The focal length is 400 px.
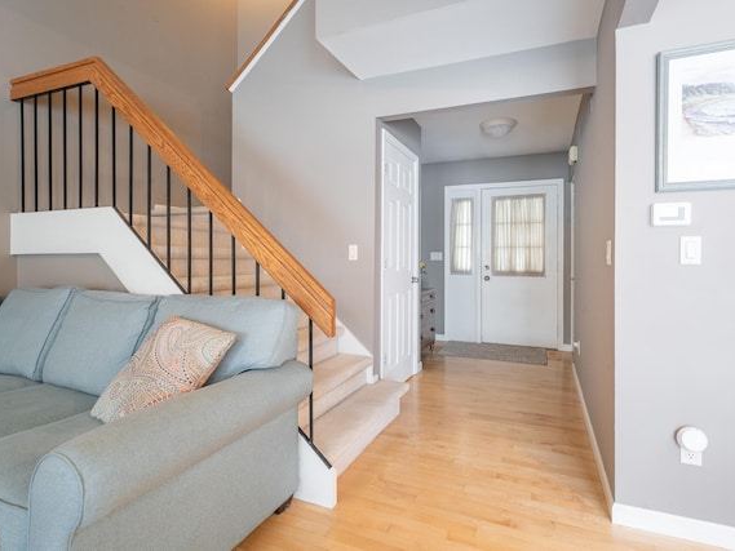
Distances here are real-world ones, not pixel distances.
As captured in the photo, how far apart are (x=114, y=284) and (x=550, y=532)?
2519mm

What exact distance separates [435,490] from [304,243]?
2036 mm

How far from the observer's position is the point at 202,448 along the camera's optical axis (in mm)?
1167

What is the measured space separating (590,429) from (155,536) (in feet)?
7.66

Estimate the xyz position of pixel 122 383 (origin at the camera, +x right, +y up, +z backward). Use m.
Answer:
(-0.88, -0.39, -1.46)

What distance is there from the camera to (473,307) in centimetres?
527

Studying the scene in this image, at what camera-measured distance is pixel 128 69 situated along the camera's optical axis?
332 cm

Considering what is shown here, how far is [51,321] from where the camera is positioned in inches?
80.6

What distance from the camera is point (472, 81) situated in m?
2.61

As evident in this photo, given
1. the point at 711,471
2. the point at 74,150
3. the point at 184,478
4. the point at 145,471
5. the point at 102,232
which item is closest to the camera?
the point at 145,471

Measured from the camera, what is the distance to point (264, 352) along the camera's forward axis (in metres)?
1.56

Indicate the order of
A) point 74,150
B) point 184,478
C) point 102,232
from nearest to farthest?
point 184,478 < point 102,232 < point 74,150

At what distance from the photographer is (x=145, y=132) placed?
209 cm

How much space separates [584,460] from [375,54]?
2673mm

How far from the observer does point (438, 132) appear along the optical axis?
4.11 meters

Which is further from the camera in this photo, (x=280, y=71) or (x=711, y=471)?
(x=280, y=71)

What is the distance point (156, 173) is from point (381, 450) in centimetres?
302

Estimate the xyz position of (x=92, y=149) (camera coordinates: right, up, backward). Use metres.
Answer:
(-2.05, 0.95, -3.06)

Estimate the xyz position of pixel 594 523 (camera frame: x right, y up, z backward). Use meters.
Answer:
(0.96, -1.04, -1.62)

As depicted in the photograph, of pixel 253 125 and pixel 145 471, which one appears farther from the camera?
pixel 253 125

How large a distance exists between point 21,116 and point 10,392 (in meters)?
1.94

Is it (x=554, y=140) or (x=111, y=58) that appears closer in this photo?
(x=111, y=58)

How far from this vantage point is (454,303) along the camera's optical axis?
5.39 metres
